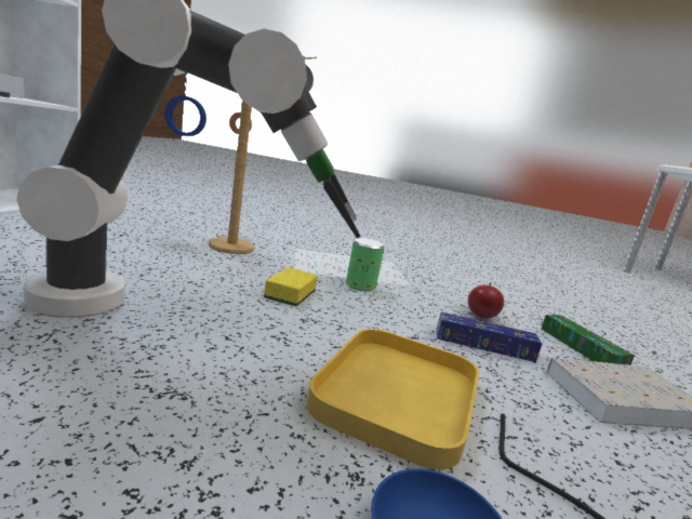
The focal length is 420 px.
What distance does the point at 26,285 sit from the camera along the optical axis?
0.621m

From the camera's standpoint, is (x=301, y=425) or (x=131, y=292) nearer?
(x=301, y=425)

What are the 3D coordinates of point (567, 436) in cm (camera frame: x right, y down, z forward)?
(29.3, 23.5, 55.3)

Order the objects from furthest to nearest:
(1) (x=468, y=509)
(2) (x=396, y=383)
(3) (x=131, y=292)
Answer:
(3) (x=131, y=292), (2) (x=396, y=383), (1) (x=468, y=509)

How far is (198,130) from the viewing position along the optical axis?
1034 millimetres

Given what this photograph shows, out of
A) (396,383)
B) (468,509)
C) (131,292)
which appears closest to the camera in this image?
(468,509)

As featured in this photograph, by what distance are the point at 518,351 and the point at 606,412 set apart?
17.8 centimetres

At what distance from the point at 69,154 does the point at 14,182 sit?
0.929m

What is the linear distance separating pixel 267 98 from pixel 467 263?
3.399ft

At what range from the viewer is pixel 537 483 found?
0.457m

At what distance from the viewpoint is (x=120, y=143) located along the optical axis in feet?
1.944

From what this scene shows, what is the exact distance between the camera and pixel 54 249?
0.614m

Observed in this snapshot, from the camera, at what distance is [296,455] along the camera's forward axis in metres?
0.434

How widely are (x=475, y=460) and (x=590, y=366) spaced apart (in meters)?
0.361

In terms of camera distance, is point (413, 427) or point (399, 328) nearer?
point (413, 427)

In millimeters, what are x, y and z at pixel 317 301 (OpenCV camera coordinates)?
(-59, 86, 857)

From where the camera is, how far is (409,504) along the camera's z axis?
0.391m

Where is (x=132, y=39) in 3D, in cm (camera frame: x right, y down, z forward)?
(-27.4, -28.2, 53.4)

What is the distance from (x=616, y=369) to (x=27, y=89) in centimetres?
161.5

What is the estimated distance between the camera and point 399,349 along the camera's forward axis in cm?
69.9

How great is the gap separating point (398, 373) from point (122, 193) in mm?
525

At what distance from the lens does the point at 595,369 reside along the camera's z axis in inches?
27.60
